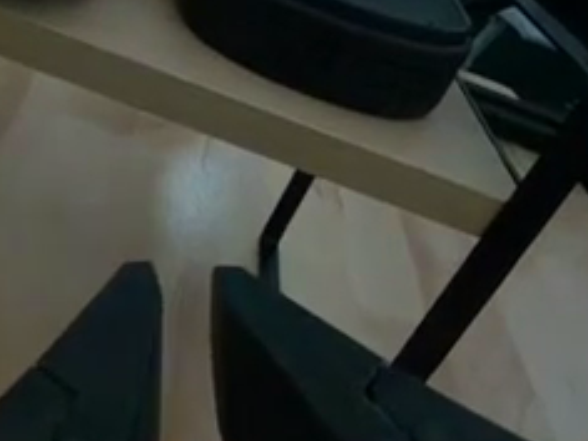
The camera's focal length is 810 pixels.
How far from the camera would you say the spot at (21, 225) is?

38 cm

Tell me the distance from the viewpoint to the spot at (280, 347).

8 cm

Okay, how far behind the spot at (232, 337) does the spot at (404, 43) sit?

15 cm

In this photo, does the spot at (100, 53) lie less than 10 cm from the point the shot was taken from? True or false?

false

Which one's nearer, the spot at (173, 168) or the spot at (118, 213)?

the spot at (118, 213)

